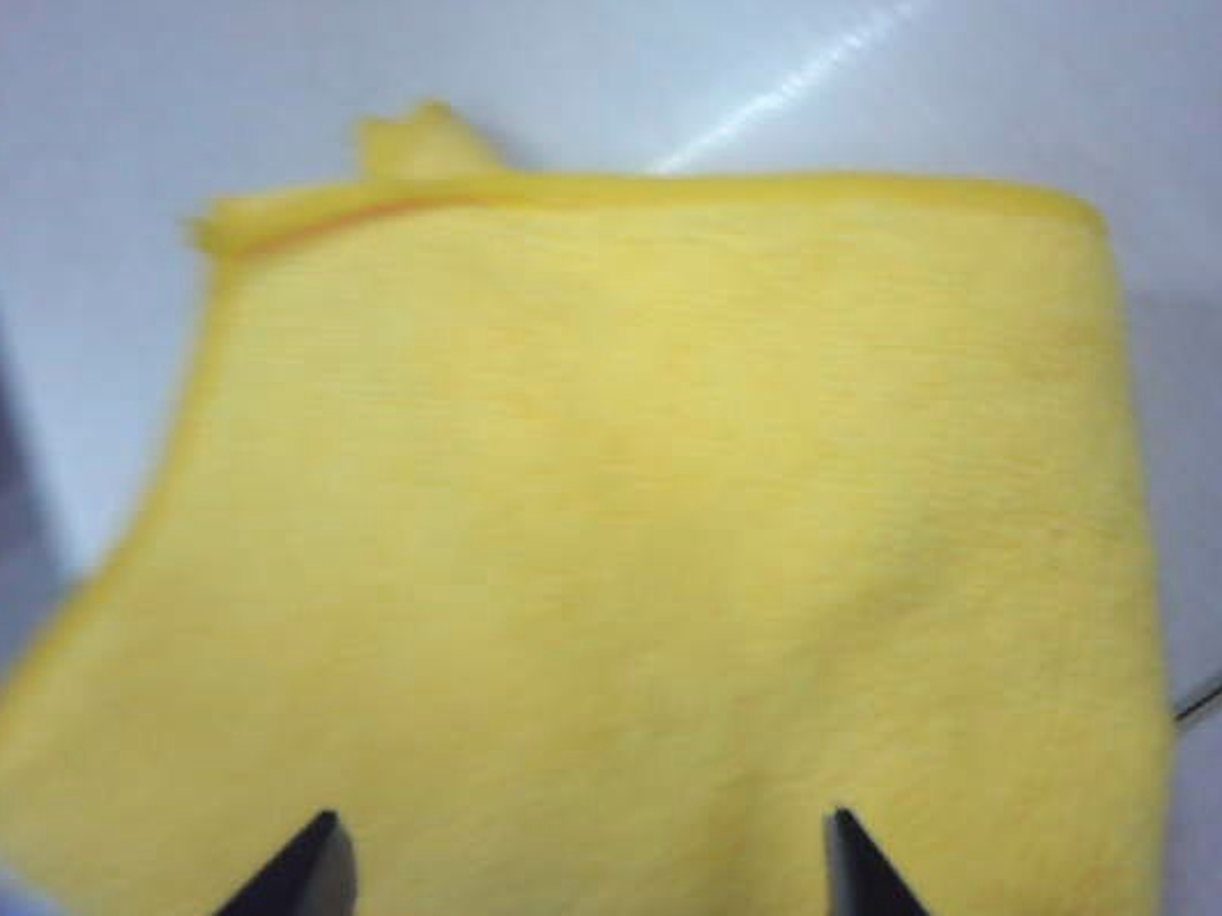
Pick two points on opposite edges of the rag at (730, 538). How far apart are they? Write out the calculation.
Real size ≈ 16.9 cm
Edges: (123, 538), (1149, 538)
Apparent size = 1149 − 123 = 1026 px
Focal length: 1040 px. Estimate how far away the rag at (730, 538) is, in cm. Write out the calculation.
Depth = focal length × real size ÷ apparent size = 1040 × 16.9 ÷ 1026 = 17.1 cm
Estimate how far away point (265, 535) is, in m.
0.179
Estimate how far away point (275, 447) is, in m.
0.184
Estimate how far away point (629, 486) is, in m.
0.167
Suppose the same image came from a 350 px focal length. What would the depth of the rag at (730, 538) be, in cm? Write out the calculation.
Depth = focal length × real size ÷ apparent size = 350 × 16.9 ÷ 1026 = 5.8 cm
